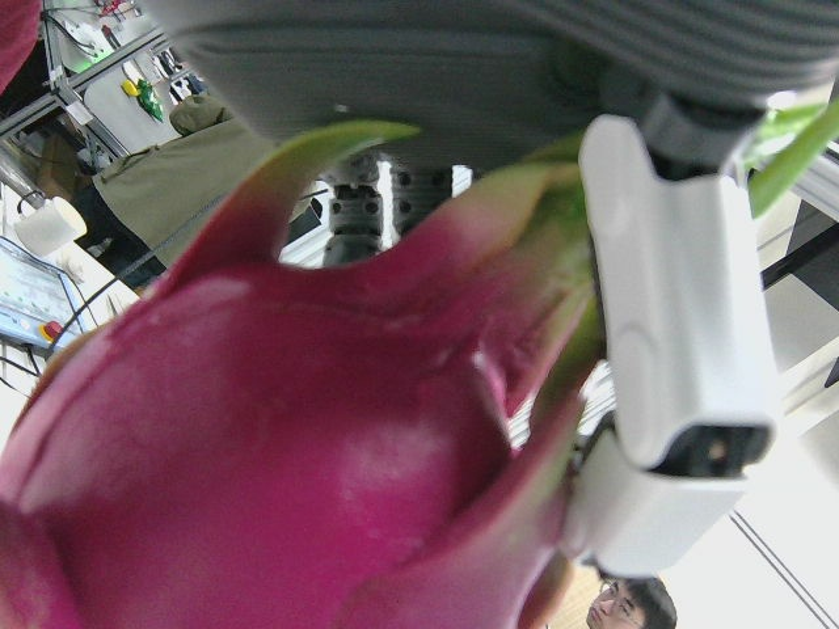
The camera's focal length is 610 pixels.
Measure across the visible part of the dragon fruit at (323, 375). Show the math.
Real span: about 8.9 cm
Edges: (46, 375), (584, 375)
Span in the image = 584 - 46 = 538 px
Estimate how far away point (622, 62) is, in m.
0.069
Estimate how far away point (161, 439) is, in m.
0.089
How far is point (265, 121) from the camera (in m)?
0.107
